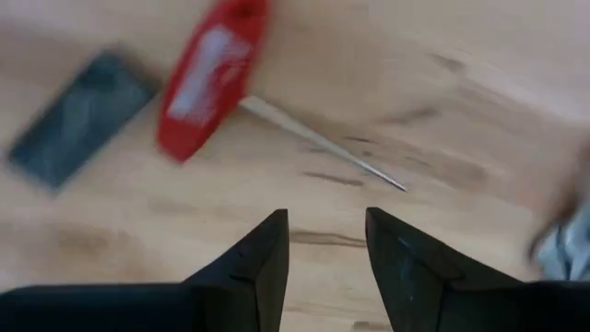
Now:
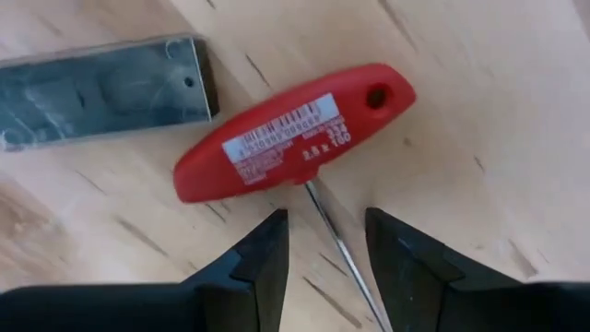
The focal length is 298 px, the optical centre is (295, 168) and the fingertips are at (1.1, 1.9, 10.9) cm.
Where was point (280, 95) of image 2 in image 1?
[187, 51]
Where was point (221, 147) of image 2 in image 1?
[166, 115]
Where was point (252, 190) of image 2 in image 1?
[213, 128]
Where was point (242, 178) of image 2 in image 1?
[195, 125]
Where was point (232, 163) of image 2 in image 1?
[182, 120]
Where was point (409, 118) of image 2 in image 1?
[288, 5]
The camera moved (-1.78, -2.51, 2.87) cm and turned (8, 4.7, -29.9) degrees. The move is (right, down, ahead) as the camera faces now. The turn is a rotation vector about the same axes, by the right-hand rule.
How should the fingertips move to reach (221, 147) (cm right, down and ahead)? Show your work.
Match in image 1: (166, 115)
Lens distortion: small
With the camera's turn undone = (166, 115) rotated by (-8, -4.7, 29.9) degrees = (175, 91)
Parallax in y = 91 - 147 = -56 px
Pixels from centre = 91 - 168 = -77 px
Depth = (focal length × move down - pixels from centre × move ahead) / parallax = (298 × (-2.51) - (-77) × 2.87) / (-56) = (-747.98 - (-220.99)) / (-56) = -526.99 / (-56) = 9.4 cm
Right of the camera = (x - centre x) × depth / focal length = (221 - 295) × 9.4 / 298 = -2.3 cm
Down from the camera = (y - centre y) × depth / focal length = (147 - 168) × 9.4 / 298 = -0.7 cm
Offset = (right, down, depth) - fingertips = (-2.3, -0.7, 9.4) - (1.1, 1.9, 10.9) = (-3.4, -2.6, -1.5) cm
Between the fingers? no
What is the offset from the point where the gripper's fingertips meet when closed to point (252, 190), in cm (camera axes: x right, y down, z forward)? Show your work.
Match in image 1: (213, 128)
Lens distortion: small
With the camera's turn undone = (213, 128) rotated by (-8, -4.7, 29.9) degrees = (210, 126)
Parallax in y = 126 - 190 = -64 px
Pixels from centre = 126 - 168 = -42 px
Depth = (focal length × move down - pixels from centre × move ahead) / parallax = (298 × (-2.51) - (-42) × 2.87) / (-64) = (-747.98 - (-120.54)) / (-64) = -627.44 / (-64) = 9.8 cm
Right of the camera = (x - centre x) × depth / focal length = (252 - 295) × 9.8 / 298 = -1.4 cm
Down from the camera = (y - centre y) × depth / focal length = (190 - 168) × 9.8 / 298 = 0.7 cm
Offset = (right, down, depth) - fingertips = (-1.4, 0.7, 9.8) - (1.1, 1.9, 10.9) = (-2.5, -1.2, -1.1) cm
Between the fingers? maybe
